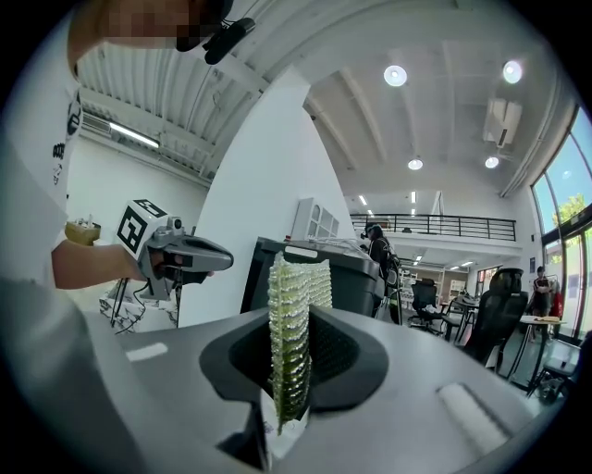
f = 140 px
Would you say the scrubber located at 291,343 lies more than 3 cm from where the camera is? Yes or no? Yes.
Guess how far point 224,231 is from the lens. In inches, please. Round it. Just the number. 20
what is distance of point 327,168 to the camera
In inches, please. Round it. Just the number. 104
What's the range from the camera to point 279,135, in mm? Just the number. 666
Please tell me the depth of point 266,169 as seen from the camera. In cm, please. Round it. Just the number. 63
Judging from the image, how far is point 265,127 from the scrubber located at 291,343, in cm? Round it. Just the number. 83
